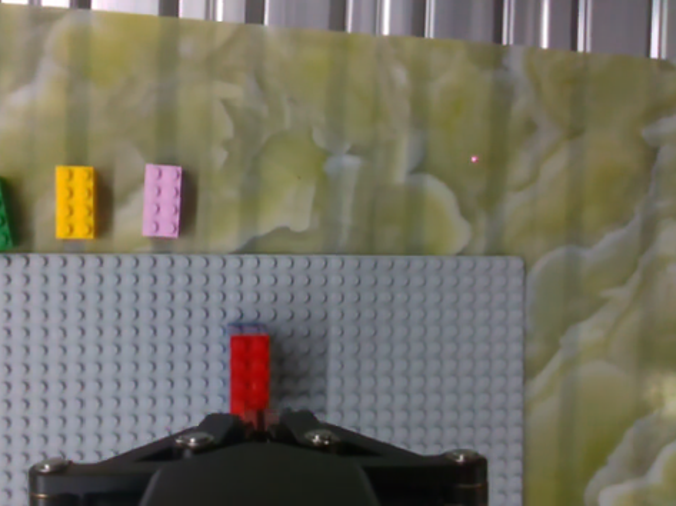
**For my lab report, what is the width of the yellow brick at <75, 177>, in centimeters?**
1.6 centimeters

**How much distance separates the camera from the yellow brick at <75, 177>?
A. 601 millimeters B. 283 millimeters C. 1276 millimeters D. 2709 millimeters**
B

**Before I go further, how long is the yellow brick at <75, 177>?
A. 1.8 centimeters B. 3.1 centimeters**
B

